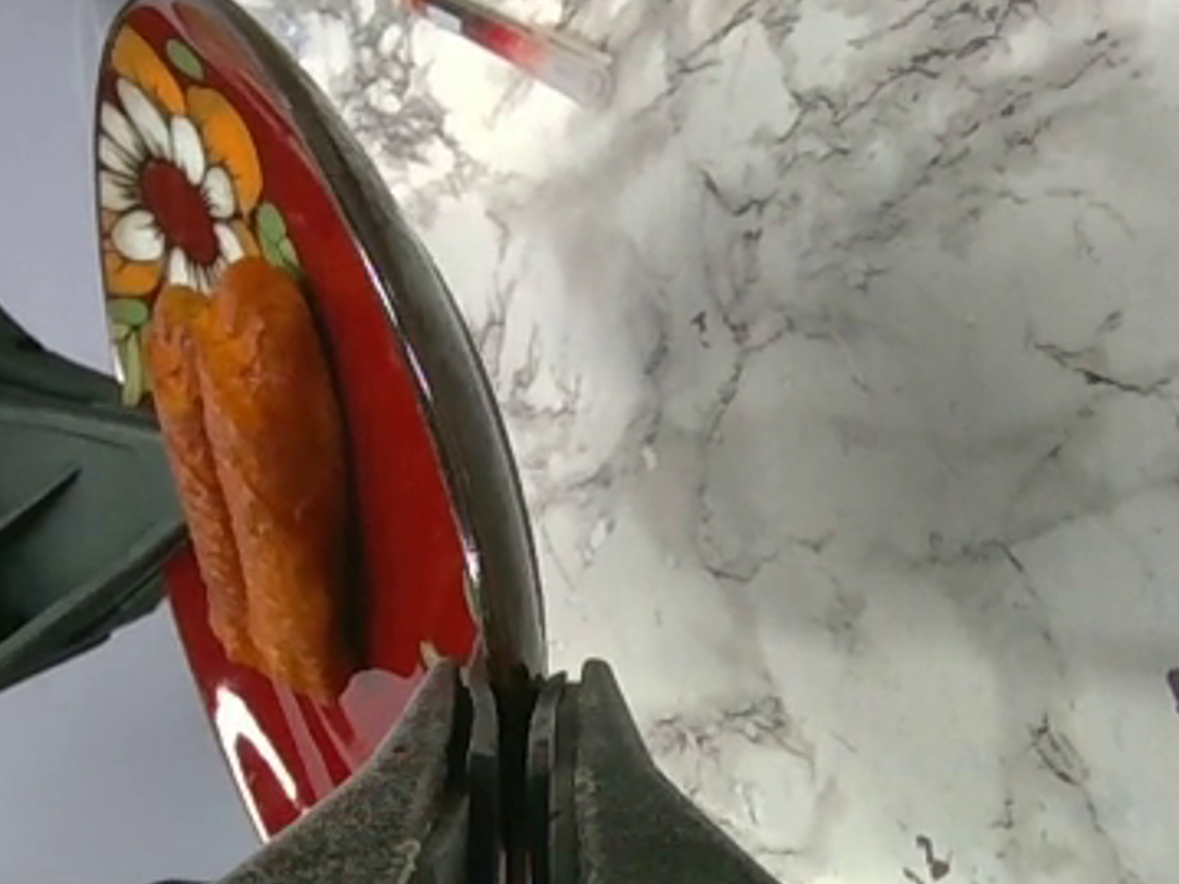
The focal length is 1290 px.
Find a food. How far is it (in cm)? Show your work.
Location: (264, 474)
Edges: (217, 289), (322, 696)
Apparent span = sqrt((322 - 217)^2 + (696 - 289)^2) = 420 px
Actual span: about 6.4 cm
Depth = focal length * actual span / apparent span = 1290 * 6.4 / 420 = 19.7 cm
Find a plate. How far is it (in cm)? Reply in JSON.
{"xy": [221, 149], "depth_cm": 19.6}
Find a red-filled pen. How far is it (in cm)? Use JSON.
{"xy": [563, 64], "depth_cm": 35.4}
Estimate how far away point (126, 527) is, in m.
0.256
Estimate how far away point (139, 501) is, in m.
0.253
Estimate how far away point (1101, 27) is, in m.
0.205
